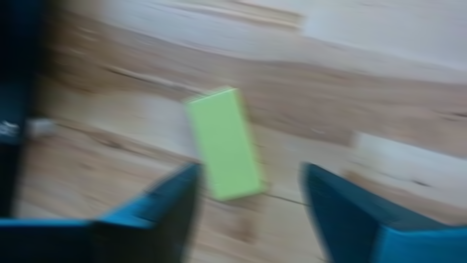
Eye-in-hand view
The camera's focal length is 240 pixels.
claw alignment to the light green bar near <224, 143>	left 16 mm; up 3 mm
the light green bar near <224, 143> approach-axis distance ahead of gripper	30 mm
